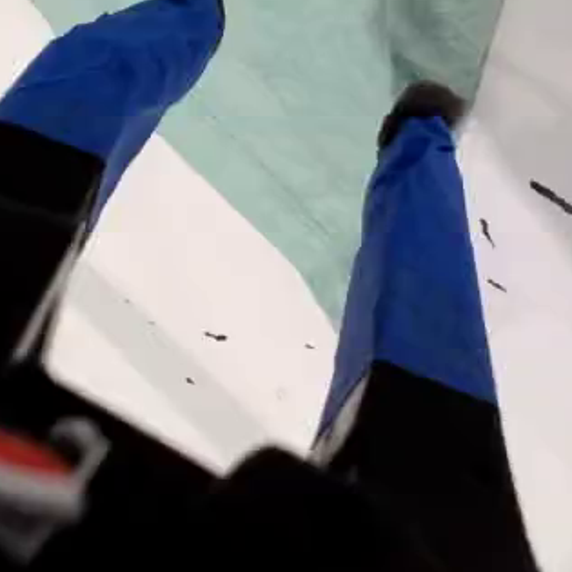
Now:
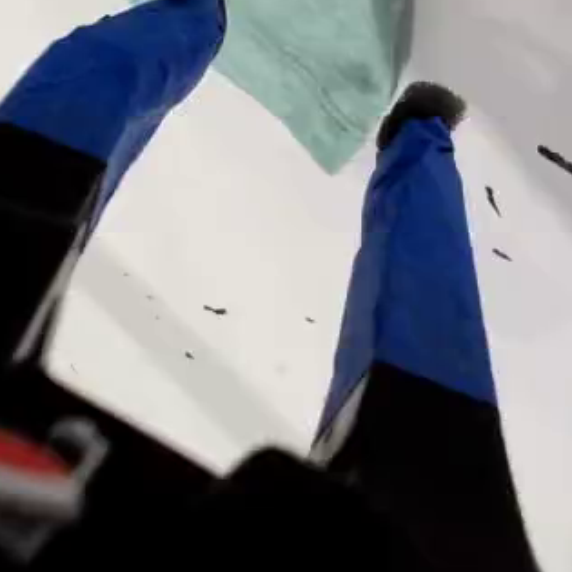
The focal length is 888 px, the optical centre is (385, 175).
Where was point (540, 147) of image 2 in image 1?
[532, 182]
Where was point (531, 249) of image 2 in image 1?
[524, 279]
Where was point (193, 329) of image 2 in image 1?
[193, 355]
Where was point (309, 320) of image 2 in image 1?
[308, 347]
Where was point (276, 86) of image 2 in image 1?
[274, 116]
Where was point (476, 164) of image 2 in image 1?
[470, 193]
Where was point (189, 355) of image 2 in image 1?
[190, 380]
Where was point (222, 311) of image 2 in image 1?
[222, 337]
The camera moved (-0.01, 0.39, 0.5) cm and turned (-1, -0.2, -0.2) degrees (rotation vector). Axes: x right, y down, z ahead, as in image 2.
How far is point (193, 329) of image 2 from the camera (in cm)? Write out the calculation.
Same point in image 1: (193, 355)
Lens distortion: small
Without the rotation = (193, 355) rotated by (1, 0.2, 0.2) degrees = (196, 338)
Disparity in y = 338 - 329 = 9 px, too small to triangulate
Depth ~ 32.8 cm
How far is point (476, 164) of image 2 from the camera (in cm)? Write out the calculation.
Same point in image 1: (470, 193)
Lens distortion: small
Without the rotation = (470, 193) rotated by (1, 0.2, 0.2) degrees = (473, 178)
Disparity in y = 178 - 164 = 14 px
Pixels from centre = 178 - 175 = 3 px
Depth = (focal length * move down - pixels from centre * move ahead) / disparity = (888 * 0.39 - 3 * 0.5) / 14 = (346.32 - 1.5) / 14 = 344.82 / 14 = 24.6 cm
